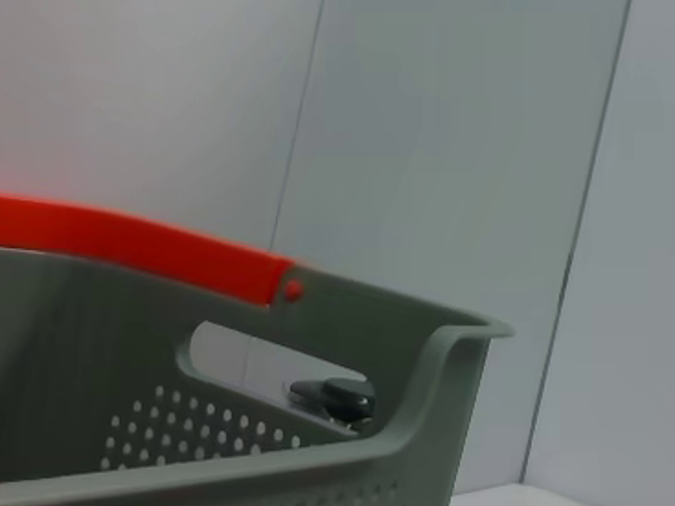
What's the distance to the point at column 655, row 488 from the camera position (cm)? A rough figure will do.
approximately 93 cm

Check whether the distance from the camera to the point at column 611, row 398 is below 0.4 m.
no

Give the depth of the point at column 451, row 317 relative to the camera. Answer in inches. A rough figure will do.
approximately 17 in

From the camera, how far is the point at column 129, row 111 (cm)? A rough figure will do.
approximately 58 cm

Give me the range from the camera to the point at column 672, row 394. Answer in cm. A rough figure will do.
approximately 93 cm

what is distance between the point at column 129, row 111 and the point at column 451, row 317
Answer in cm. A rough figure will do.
approximately 23 cm

